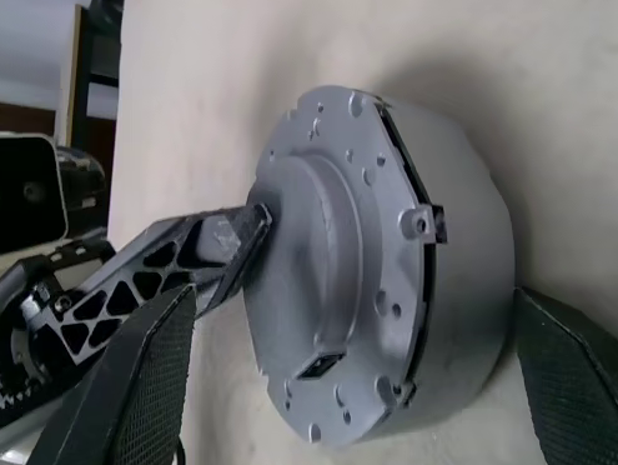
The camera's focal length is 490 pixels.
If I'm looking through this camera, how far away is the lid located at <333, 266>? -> 10.2 cm
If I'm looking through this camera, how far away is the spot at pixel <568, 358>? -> 7.9 cm
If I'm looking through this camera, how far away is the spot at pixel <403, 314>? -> 9.0 cm
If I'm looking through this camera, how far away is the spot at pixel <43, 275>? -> 14.5 cm
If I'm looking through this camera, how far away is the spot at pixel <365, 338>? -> 9.9 cm
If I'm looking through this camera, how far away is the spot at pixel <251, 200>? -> 15.1 cm
